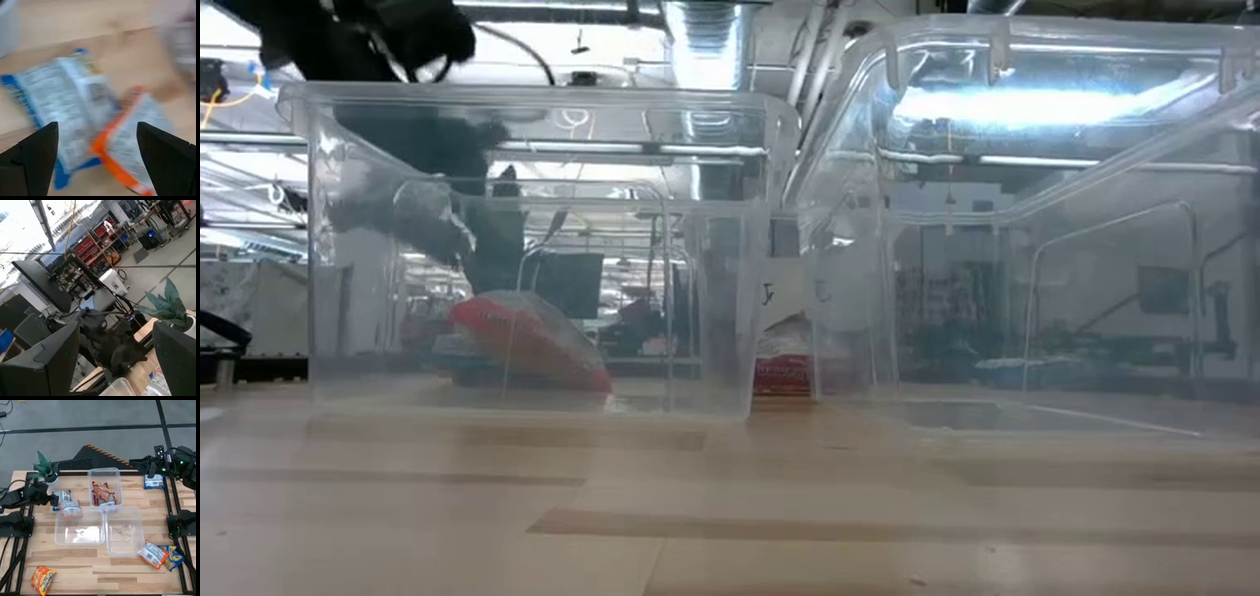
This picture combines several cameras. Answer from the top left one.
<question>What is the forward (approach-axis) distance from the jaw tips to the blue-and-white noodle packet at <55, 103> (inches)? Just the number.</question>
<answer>3</answer>
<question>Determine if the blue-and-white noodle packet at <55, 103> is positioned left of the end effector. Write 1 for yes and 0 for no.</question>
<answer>1</answer>
